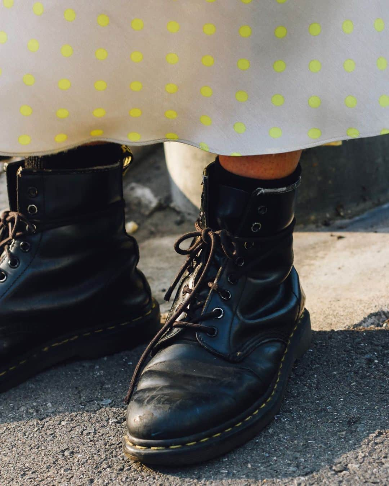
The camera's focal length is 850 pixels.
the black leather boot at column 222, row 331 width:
115 millimeters
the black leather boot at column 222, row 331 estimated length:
267 millimeters
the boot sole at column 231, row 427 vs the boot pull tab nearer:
The boot sole
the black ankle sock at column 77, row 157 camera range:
799 millimeters
